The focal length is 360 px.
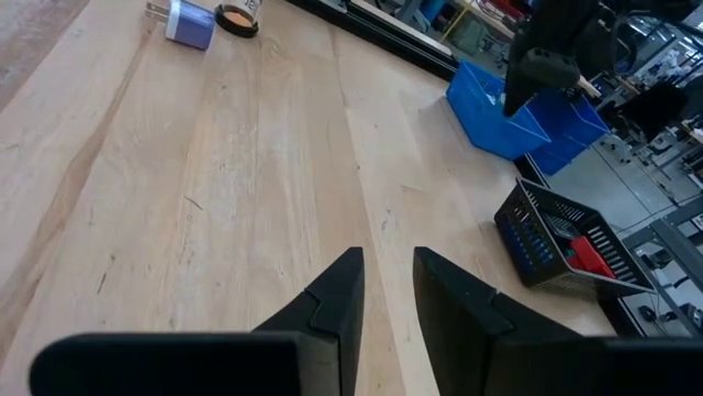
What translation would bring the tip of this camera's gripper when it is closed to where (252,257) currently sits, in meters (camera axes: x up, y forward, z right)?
(-0.017, 0.106, -0.072)

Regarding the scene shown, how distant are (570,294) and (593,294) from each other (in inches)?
1.08

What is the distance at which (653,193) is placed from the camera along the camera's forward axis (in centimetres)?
394.3

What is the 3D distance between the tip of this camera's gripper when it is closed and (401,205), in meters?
0.22

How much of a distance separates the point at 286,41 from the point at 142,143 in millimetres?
247

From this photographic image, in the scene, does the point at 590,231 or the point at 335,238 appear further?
the point at 590,231

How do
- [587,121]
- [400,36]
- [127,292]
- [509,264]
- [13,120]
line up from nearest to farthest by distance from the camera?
[127,292] → [13,120] → [509,264] → [400,36] → [587,121]

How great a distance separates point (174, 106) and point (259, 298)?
0.16 m

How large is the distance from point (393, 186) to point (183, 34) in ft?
0.74

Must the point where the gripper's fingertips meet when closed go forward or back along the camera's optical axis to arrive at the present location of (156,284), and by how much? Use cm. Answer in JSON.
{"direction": "forward", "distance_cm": 6.9}

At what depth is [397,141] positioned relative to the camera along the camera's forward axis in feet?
1.31

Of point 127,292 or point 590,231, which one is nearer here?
point 127,292

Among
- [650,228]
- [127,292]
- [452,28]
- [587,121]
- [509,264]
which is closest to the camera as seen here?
[127,292]

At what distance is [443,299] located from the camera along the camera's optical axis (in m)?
0.08

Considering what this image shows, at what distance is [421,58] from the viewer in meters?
0.59

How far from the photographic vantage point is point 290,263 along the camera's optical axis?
22.7 centimetres

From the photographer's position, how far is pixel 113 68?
0.25 m

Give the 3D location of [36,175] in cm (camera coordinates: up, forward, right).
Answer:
(1.2, 18.1, -16.3)

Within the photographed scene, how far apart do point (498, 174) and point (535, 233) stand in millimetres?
167

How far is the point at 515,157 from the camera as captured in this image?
20.87 inches

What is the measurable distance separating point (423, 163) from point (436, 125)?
10.8 cm

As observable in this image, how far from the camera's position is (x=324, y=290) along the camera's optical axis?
0.07 meters

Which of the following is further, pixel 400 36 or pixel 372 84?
pixel 400 36

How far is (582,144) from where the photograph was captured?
9.399 feet

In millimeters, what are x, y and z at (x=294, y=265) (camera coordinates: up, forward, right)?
(-43, 228, -37)

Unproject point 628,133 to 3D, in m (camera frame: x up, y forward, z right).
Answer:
(0.733, 3.975, 3.108)

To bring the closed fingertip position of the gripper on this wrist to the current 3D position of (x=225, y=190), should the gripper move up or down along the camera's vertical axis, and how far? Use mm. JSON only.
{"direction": "up", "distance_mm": 24}
